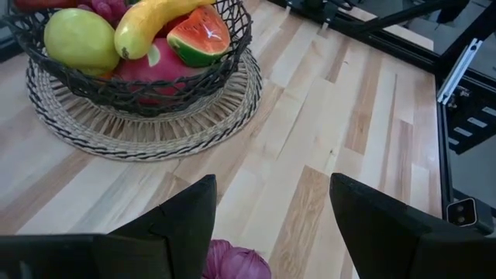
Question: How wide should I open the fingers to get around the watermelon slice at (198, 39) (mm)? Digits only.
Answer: 62

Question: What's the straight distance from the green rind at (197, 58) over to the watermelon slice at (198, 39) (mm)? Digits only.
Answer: 25

